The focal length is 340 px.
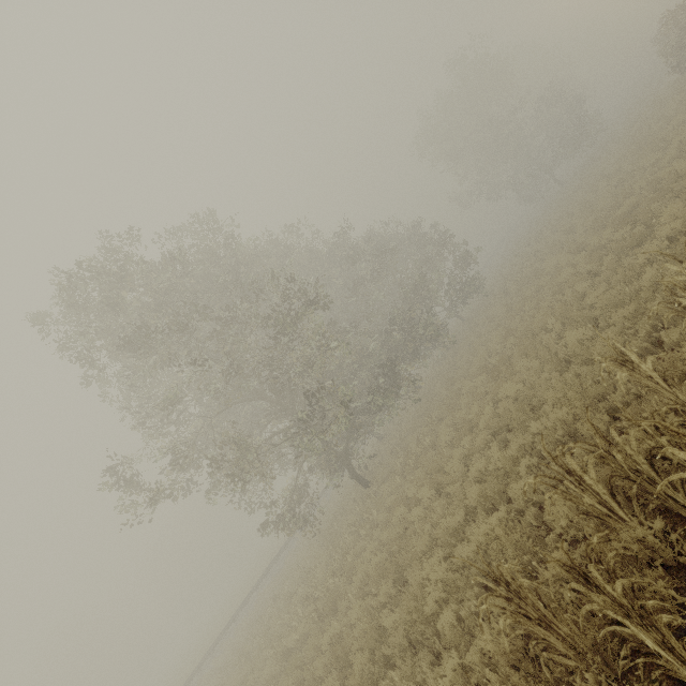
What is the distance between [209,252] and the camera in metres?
17.7

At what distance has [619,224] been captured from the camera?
38.0 feet

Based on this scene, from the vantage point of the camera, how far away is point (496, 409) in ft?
32.4

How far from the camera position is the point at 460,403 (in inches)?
585

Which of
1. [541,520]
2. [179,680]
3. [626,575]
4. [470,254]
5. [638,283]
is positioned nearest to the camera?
[626,575]

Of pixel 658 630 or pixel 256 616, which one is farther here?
pixel 256 616

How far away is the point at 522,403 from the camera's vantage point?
362 inches

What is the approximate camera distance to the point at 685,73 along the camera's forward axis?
67.9 feet

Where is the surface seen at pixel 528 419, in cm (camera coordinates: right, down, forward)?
(462, 190, 852)

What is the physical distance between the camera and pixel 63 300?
1292 cm

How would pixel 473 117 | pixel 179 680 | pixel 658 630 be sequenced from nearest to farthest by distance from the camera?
pixel 658 630 → pixel 179 680 → pixel 473 117

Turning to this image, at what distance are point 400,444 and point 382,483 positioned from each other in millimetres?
3984

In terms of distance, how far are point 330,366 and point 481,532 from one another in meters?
13.2

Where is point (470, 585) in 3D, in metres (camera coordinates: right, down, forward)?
(2.33, 4.45, 6.29)

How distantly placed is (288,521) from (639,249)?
17923 mm

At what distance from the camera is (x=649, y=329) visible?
22.7 feet

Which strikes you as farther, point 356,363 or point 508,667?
point 356,363

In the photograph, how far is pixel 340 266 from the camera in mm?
24062

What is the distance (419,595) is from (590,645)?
3973 mm

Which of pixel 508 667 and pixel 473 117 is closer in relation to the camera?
pixel 508 667
